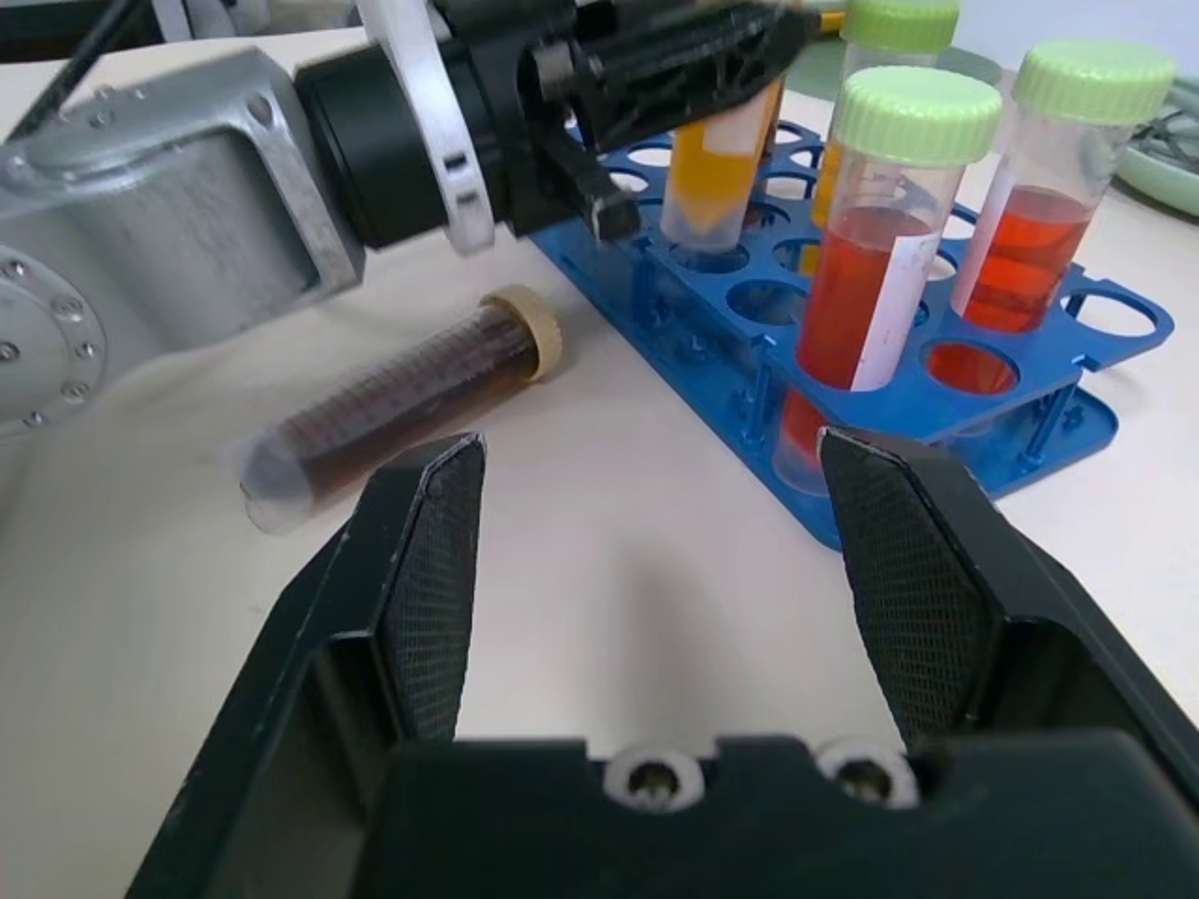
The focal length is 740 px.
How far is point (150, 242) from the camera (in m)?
0.155
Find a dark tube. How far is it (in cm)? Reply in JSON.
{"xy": [398, 401], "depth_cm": 22.9}
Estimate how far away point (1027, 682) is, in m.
0.065
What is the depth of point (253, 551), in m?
0.210
